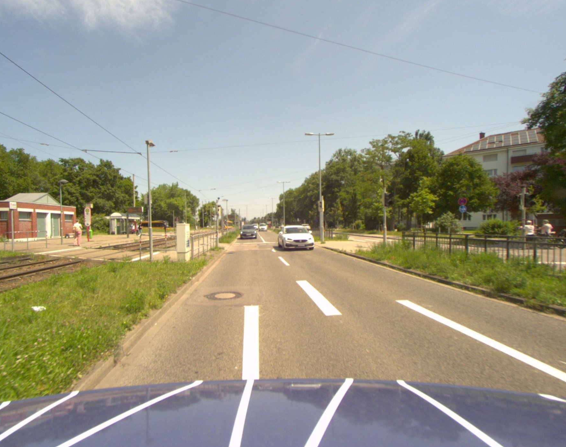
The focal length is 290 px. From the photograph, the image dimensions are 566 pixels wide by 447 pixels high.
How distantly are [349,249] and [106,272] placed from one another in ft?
34.7

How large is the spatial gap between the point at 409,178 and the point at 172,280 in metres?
46.8

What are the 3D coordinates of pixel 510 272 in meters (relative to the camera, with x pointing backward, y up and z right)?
(-6.25, -0.97, 4.39)

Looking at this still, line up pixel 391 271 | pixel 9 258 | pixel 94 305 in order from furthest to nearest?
pixel 9 258, pixel 391 271, pixel 94 305

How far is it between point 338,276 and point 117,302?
5.61m

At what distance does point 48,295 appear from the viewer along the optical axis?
5003 mm

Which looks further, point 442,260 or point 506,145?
point 506,145

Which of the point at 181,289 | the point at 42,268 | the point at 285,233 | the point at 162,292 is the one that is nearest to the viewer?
the point at 162,292

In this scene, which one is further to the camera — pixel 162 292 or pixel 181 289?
pixel 181 289

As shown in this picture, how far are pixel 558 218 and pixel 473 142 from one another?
37.8 metres

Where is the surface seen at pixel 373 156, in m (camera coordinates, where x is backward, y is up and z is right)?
(-47.21, 10.15, 13.53)

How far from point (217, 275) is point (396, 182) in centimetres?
4186

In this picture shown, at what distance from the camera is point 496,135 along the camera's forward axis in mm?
59017

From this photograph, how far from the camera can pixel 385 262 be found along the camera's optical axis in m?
10.2

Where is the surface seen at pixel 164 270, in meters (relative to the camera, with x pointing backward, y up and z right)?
(-8.39, -1.43, -3.58)

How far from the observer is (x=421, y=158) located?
47381 mm

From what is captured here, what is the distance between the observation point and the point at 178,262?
460 inches

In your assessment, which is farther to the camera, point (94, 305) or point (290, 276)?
point (290, 276)

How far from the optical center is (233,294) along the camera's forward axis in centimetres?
679

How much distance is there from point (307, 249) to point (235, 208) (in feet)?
113

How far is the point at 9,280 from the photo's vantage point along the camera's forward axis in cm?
745

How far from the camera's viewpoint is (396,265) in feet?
30.4

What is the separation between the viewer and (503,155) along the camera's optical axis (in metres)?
55.8
